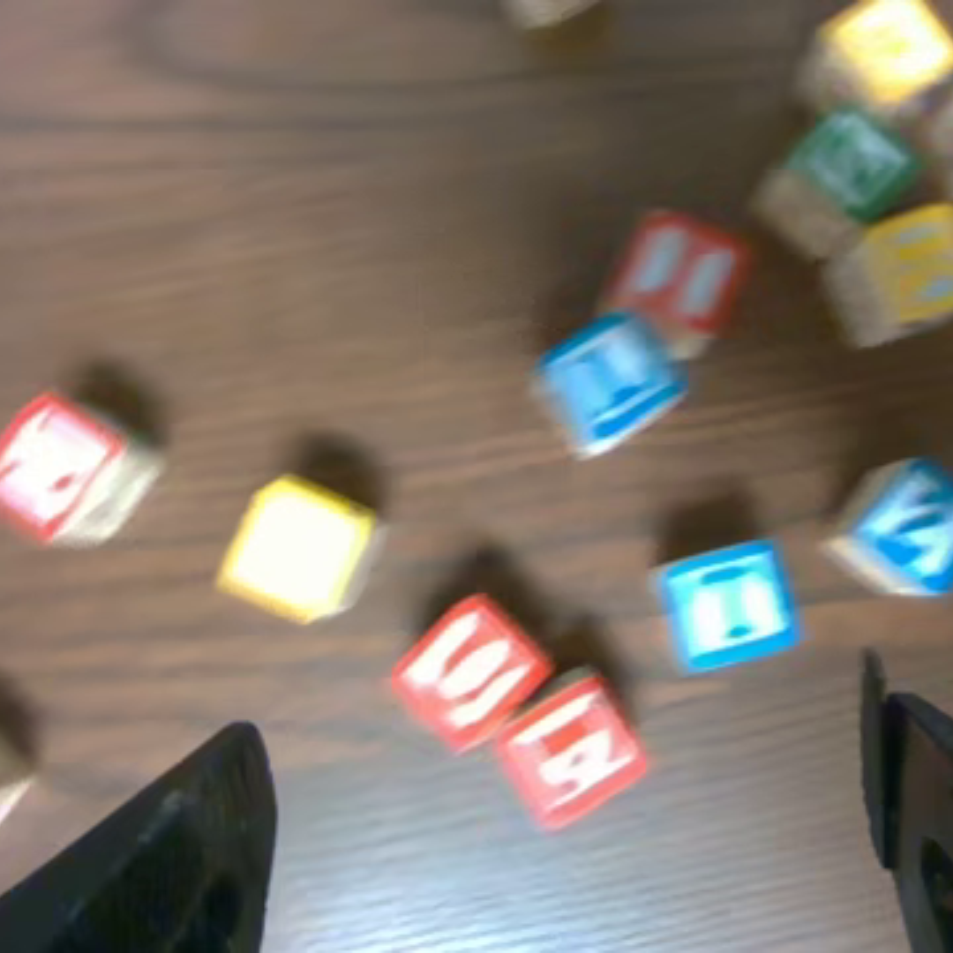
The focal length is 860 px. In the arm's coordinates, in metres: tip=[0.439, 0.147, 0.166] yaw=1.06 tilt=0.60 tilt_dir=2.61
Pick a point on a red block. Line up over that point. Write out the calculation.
Red block: at (475, 665)
Where the gripper would land: (548, 690)
Gap right in the image ≈ -0.020 m
Gap up in the image ≈ 0.007 m
Image right, in the arm's axes = (cos(yaw), sin(yaw)) = (cos(1.06), sin(1.06)) = (0.489, 0.872)
Image up, in the arm's axes = (-sin(yaw), cos(yaw)) = (-0.872, 0.489)
Move = gap right * image right + gap up * image up = -0.020 * (0.489, 0.872) + 0.007 * (-0.872, 0.489) = (-0.016, -0.014) m
Target = tip + move = (0.439, 0.147) + (-0.016, -0.014) = (0.423, 0.133) m
Distance to move = sqrt((-0.016)^2 + (-0.014)^2) = 0.021 m
Lined up already (within 0.02 m)? 0.021 >= 0.02, so no
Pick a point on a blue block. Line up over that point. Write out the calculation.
Blue block: at (724, 586)
Where the gripper would land: (548, 690)
Gap right in the image ≈ 0.049 m
Gap up in the image ≈ 0.029 m
Image right, in the arm's axes = (cos(yaw), sin(yaw)) = (cos(1.06), sin(1.06)) = (0.489, 0.872)
Image up, in the arm's axes = (-sin(yaw), cos(yaw)) = (-0.872, 0.489)
Move = gap right * image right + gap up * image up = 0.049 * (0.489, 0.872) + 0.029 * (-0.872, 0.489) = (-0.001, 0.057) m
Target = tip + move = (0.439, 0.147) + (-0.001, 0.057) = (0.438, 0.204) m
Distance to move = sqrt((-0.001)^2 + 0.057^2) = 0.057 m
Lined up already (within 0.02 m)? 0.057 >= 0.02, so no
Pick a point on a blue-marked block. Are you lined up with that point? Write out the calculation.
Blue-marked block: at (917, 530)
Where the gripper would land: (548, 690)
Gap right in the image ≈ 0.104 m
Gap up in the image ≈ 0.045 m
Image right, in the arm's axes = (cos(yaw), sin(yaw)) = (cos(1.06), sin(1.06)) = (0.489, 0.872)
Image up, in the arm's axes = (-sin(yaw), cos(yaw)) = (-0.872, 0.489)
Move = gap right * image right + gap up * image up = 0.104 * (0.489, 0.872) + 0.045 * (-0.872, 0.489) = (0.012, 0.113) m
Target = tip + move = (0.439, 0.147) + (0.012, 0.113) = (0.451, 0.260) m
Distance to move = sqrt(0.012^2 + 0.113^2) = 0.114 m
Lined up (within 0.02 m)? 0.114 >= 0.02, so no
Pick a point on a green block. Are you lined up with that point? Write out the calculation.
Green block: at (853, 157)
Where the gripper would land: (548, 690)
Gap right in the image ≈ 0.090 m
Gap up in the image ≈ 0.156 m
Image right, in the arm's axes = (cos(yaw), sin(yaw)) = (cos(1.06), sin(1.06)) = (0.489, 0.872)
Image up, in the arm's axes = (-sin(yaw), cos(yaw)) = (-0.872, 0.489)
Move = gap right * image right + gap up * image up = 0.090 * (0.489, 0.872) + 0.156 * (-0.872, 0.489) = (-0.092, 0.155) m
Target = tip + move = (0.439, 0.147) + (-0.092, 0.155) = (0.347, 0.302) m
Distance to move = sqrt((-0.092)^2 + 0.155^2) = 0.180 m
Lined up (within 0.02 m)? 0.180 >= 0.02, so no
